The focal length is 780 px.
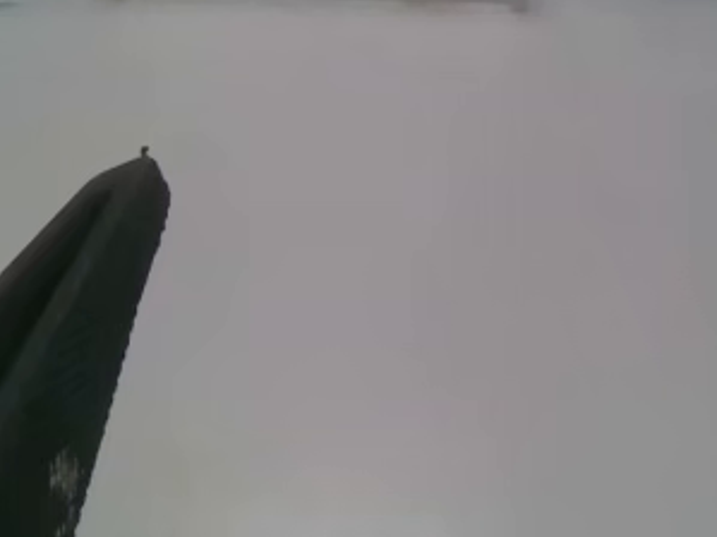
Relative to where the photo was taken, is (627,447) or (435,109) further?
(435,109)

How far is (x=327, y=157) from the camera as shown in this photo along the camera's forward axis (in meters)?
0.34

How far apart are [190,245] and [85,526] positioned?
0.372ft

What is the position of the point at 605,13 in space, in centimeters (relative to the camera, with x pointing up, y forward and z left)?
(14.5, 42.8, -14.1)

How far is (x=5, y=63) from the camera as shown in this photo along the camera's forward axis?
39.7cm

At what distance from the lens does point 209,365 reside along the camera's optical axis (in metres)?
0.27

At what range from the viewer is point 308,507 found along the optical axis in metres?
0.24

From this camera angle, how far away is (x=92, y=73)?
15.40 inches

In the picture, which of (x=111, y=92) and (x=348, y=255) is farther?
(x=111, y=92)

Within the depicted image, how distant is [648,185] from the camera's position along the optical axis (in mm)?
330

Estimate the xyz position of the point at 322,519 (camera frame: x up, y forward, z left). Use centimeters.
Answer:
(-7.4, 23.6, 1.0)

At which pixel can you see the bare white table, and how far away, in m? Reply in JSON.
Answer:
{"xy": [428, 219], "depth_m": 0.318}

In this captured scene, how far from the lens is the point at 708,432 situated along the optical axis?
0.825 ft

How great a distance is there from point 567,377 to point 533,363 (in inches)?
0.48

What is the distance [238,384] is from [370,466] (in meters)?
0.05

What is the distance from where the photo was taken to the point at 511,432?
9.96 inches

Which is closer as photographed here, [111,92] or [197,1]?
[111,92]

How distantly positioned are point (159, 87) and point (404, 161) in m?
0.13
